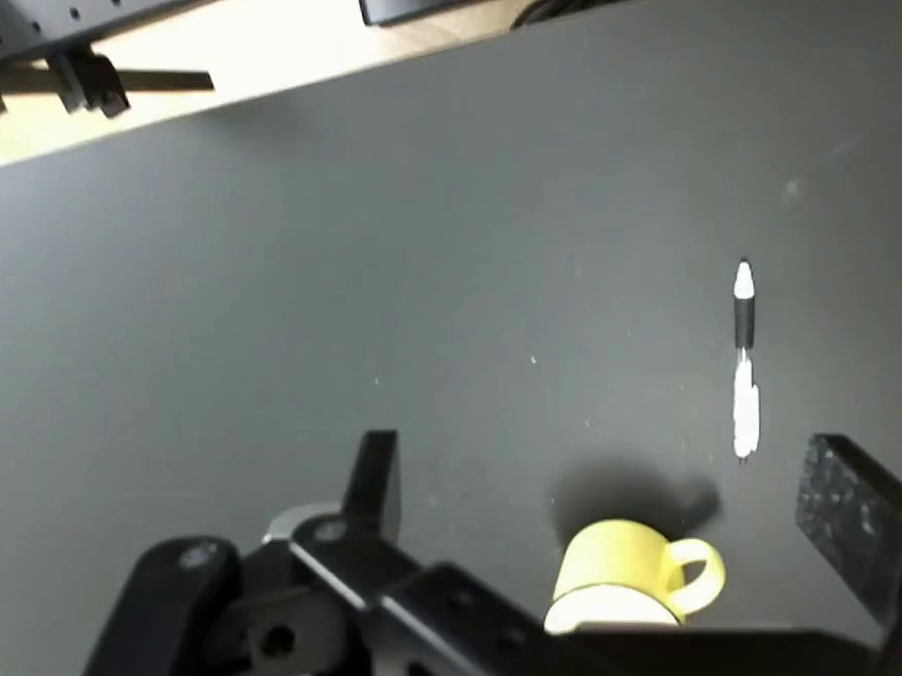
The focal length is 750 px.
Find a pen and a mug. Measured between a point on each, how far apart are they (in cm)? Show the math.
Pen: at (746, 327), depth: about 46.9 cm
Mug: at (619, 552), depth: about 50.8 cm
Offset across the image: about 16.6 cm
Depth offset = 50.8 - 46.9 = 3.9 cm
Distance = sqrt(offset across the image^2 + depth offset^2) = sqrt(16.6^2 + 3.9^2) = 17.1 cm
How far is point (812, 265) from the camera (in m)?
0.45
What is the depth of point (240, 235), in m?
0.54
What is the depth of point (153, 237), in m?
0.56
